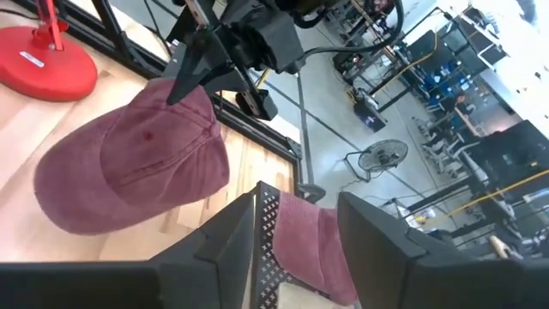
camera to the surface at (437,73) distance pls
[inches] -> ~183.5 in
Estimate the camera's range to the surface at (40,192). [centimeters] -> ~27.7 cm
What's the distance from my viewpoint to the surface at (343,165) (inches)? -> ~123.7 in
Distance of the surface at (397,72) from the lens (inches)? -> ~182.8 in
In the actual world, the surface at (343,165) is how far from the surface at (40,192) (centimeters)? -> ~305.0 cm
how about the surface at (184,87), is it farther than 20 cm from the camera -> yes
